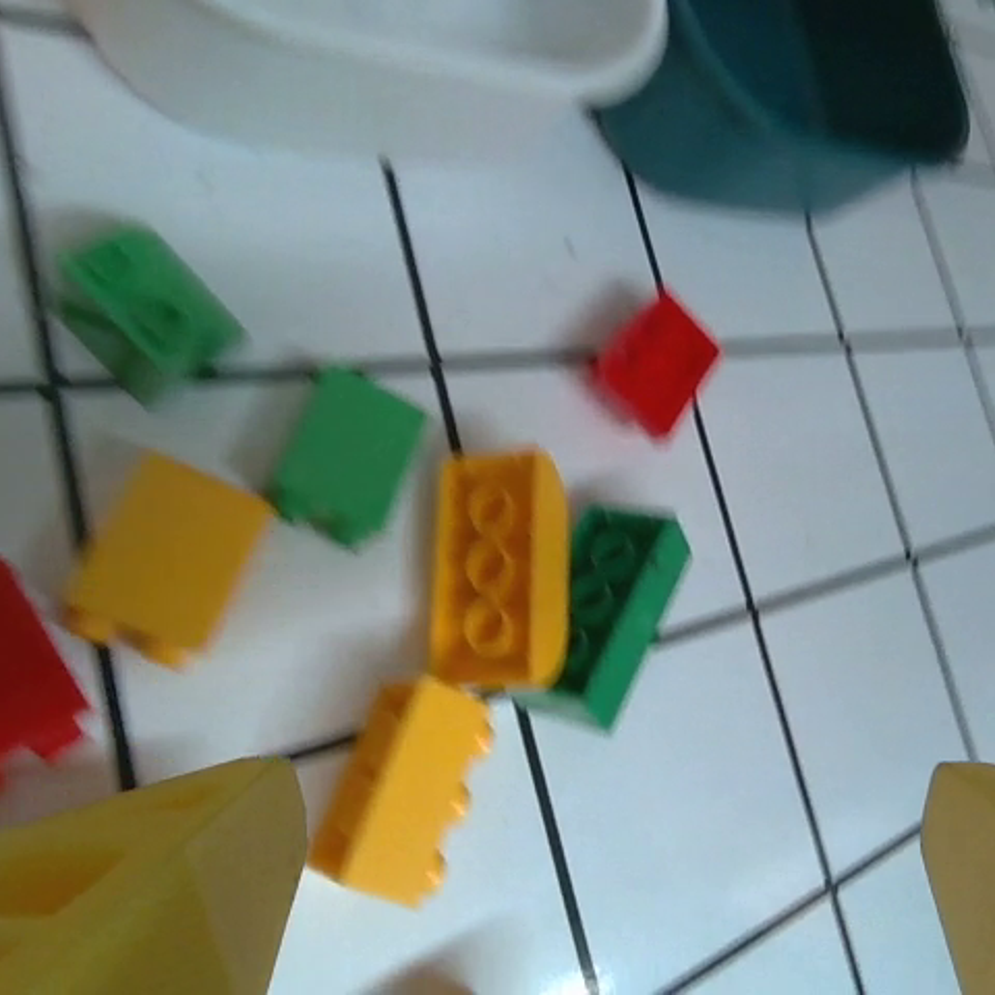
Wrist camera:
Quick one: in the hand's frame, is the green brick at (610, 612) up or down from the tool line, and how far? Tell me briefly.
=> Move the gripper 5.7 cm down.
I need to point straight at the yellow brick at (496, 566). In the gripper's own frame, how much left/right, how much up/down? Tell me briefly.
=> You'd move 3.1 cm left and 4.3 cm down.
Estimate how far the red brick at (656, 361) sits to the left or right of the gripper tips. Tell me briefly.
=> Roughly 1.5 cm right for the red brick at (656, 361).
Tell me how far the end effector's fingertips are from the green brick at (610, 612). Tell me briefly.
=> Around 13.5 cm, I'd say.
